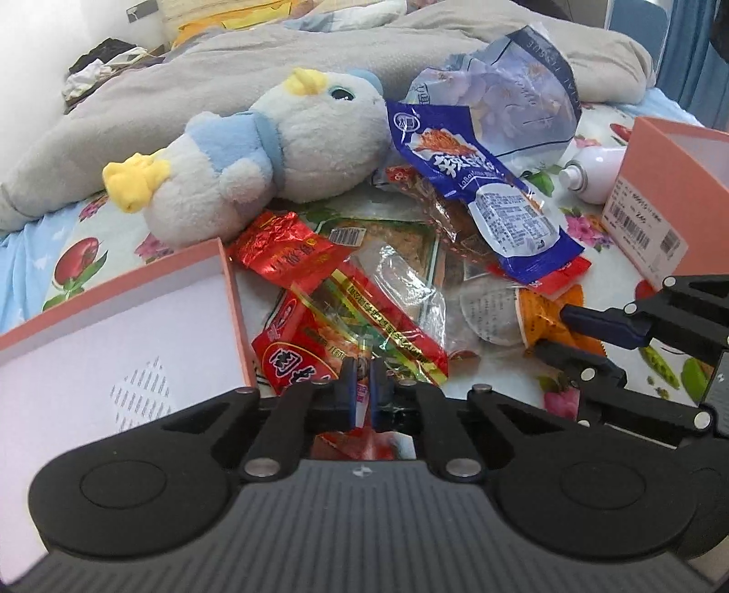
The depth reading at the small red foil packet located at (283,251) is 22.0 centimetres.
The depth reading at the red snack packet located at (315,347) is 17.9 centimetres.
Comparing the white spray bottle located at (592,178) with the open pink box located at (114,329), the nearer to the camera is the open pink box.
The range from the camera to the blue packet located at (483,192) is 22.2 centimetres.
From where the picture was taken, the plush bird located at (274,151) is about 23.4 centimetres away.
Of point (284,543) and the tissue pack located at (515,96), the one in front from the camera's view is point (284,543).
